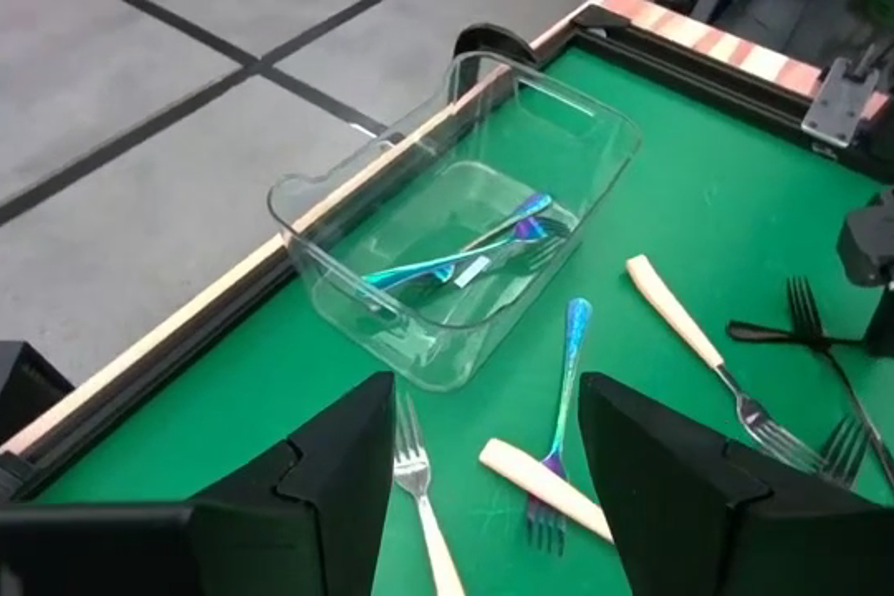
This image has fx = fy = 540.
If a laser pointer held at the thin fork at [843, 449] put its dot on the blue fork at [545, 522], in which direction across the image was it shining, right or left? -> Left
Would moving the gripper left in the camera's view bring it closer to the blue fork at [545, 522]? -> No
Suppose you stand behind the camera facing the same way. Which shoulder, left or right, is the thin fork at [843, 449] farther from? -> Left
